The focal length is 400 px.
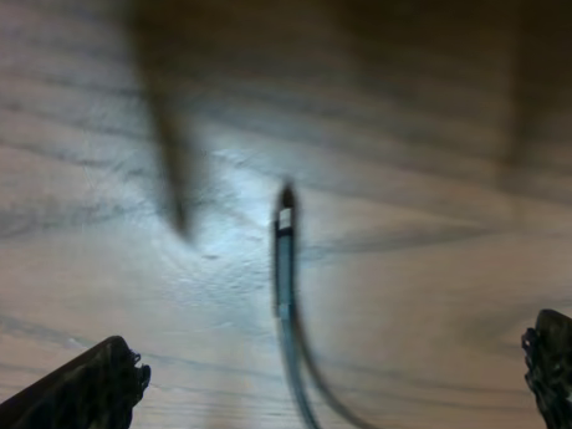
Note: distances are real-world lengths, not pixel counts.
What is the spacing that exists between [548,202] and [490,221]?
19mm

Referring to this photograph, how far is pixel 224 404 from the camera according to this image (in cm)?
16.5

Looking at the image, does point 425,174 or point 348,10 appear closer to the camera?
point 348,10

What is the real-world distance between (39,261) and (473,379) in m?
0.165

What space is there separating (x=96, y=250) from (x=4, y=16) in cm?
6.3

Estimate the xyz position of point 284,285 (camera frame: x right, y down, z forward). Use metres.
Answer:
(0.000, 0.023, 0.133)

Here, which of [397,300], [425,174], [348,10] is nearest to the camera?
[348,10]

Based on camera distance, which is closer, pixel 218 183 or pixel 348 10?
pixel 348 10

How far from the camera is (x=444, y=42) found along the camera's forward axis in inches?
3.74

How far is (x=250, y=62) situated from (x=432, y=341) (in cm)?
11.8

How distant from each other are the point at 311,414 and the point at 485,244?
10.2 centimetres

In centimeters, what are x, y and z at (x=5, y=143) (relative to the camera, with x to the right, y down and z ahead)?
(-7.1, -1.8, 10.8)

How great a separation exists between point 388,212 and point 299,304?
0.045 m

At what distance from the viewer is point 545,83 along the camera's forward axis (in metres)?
0.100

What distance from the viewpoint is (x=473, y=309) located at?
141 mm

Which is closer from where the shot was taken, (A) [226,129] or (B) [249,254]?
(A) [226,129]

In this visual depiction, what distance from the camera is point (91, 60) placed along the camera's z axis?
97mm

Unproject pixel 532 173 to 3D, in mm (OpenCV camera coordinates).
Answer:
(73, -12, 113)

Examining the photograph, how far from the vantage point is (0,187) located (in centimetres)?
11.4

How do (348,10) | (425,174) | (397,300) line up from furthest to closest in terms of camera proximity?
(397,300), (425,174), (348,10)

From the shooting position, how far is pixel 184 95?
0.102 m

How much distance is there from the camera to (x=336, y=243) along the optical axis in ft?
0.410

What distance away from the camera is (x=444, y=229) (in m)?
0.123
